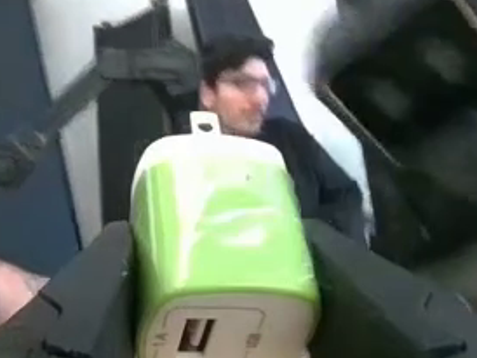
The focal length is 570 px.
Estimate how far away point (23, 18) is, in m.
2.85
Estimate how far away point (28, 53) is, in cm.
280.8
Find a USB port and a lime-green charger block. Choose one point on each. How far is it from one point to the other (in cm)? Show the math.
USB port: pixel (201, 336), depth ~ 9.0 cm
Lime-green charger block: pixel (225, 251), depth ~ 8.7 cm
Gap across the image ~ 1.4 cm
Depth gap = 9.0 - 8.7 = 0.3 cm
Total distance = sqrt(gap across the image**2 + depth gap**2) = sqrt(1.4**2 + 0.3**2) = 1.4 cm
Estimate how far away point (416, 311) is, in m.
0.07
